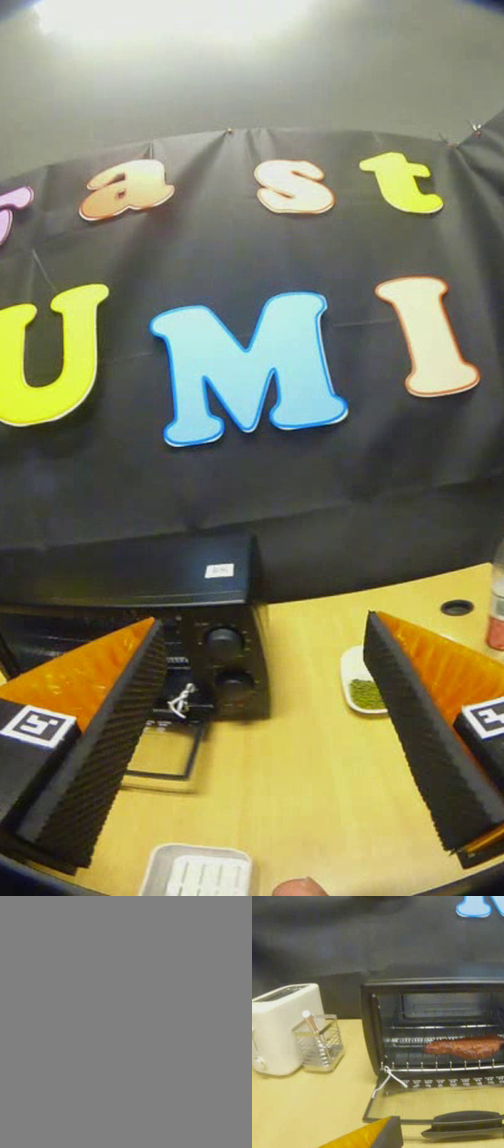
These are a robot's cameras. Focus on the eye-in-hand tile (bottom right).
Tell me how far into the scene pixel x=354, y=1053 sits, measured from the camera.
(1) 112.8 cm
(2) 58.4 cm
2
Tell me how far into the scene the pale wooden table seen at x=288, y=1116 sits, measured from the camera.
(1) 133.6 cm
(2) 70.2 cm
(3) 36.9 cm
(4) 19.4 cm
3
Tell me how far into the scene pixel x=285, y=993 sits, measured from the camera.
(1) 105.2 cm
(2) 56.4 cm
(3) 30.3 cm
2
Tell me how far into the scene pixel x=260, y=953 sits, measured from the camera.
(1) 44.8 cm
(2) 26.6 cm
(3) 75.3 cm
3
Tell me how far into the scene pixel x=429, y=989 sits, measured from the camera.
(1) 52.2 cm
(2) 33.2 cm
2
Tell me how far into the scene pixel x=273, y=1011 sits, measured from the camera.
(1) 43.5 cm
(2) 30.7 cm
1
